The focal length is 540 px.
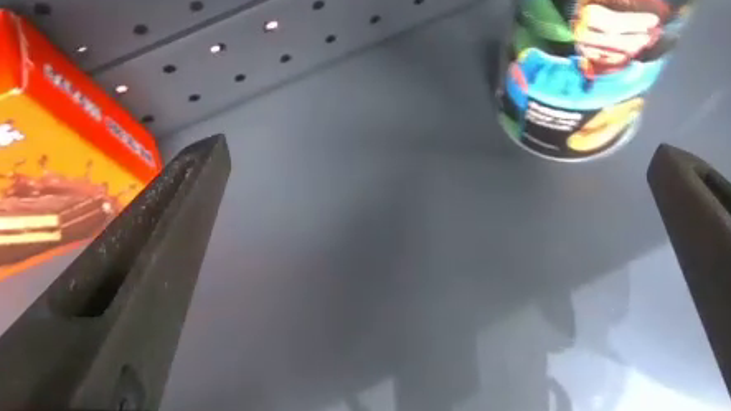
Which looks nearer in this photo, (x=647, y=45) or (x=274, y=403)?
(x=647, y=45)

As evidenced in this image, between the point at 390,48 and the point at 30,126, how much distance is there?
0.547ft

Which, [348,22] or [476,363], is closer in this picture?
[476,363]

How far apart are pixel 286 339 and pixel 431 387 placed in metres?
0.063

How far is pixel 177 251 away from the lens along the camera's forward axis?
10.2 cm

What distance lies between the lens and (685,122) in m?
0.240

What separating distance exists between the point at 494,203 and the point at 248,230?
11.3 cm

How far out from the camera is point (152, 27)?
0.228 m

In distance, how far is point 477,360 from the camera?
21.4 cm

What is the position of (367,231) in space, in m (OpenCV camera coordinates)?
(0.001, 0.011, 0.245)

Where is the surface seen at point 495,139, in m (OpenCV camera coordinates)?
(0.062, -0.031, 0.252)

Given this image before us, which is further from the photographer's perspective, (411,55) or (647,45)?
(411,55)

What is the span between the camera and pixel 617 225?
22.6cm

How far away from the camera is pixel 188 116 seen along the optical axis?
10.95 inches

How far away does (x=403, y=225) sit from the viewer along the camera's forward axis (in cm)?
24.3

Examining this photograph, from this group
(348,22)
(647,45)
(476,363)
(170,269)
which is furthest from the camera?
(348,22)

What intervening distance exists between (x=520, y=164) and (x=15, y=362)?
211mm

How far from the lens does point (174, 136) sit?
283mm

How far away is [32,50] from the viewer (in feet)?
0.638

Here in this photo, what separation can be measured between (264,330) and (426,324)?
6.8 cm

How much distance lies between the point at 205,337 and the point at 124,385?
161 mm

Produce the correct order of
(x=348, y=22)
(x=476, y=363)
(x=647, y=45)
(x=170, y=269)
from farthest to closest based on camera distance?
1. (x=348, y=22)
2. (x=476, y=363)
3. (x=647, y=45)
4. (x=170, y=269)

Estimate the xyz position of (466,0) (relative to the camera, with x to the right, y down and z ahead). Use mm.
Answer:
(53, -108, 280)
